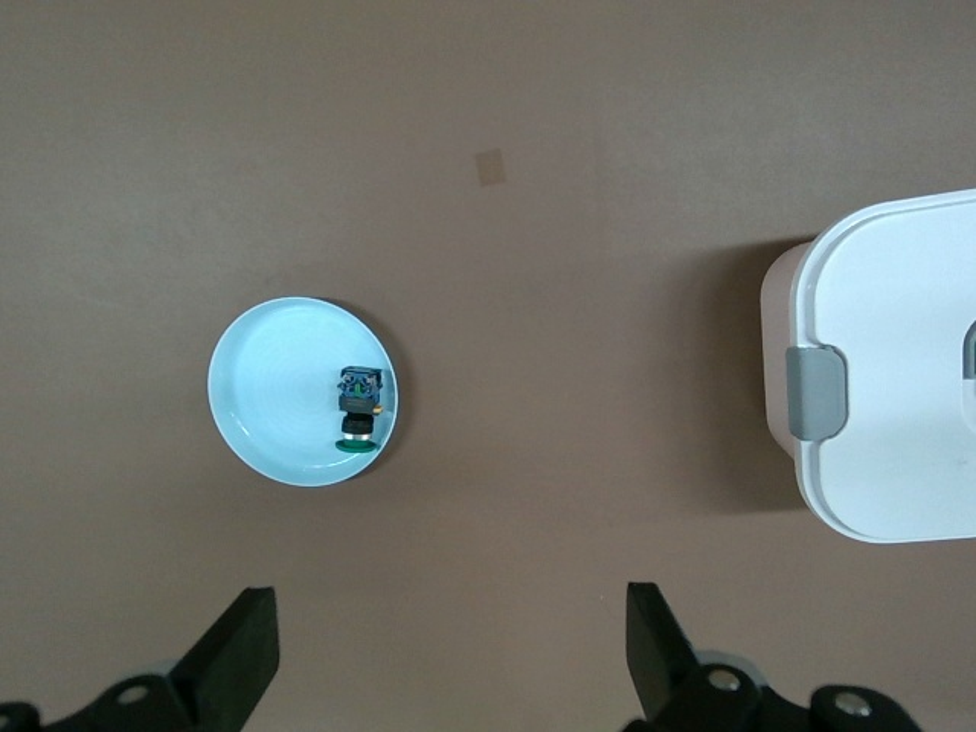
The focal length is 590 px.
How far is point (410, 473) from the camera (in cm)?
58.5
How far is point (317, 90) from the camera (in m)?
0.527
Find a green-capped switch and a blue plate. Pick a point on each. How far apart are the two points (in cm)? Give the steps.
Green-capped switch: pixel (360, 407), depth ≈ 54.8 cm
Blue plate: pixel (266, 389), depth ≈ 57.6 cm
Offset across the image ≈ 10.0 cm
Depth offset = 57.6 − 54.8 = 2.8 cm
Distance = √(offset across the image² + depth offset²) = √(10.0² + 2.8²) = 10.4 cm
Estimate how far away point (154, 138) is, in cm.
54.3
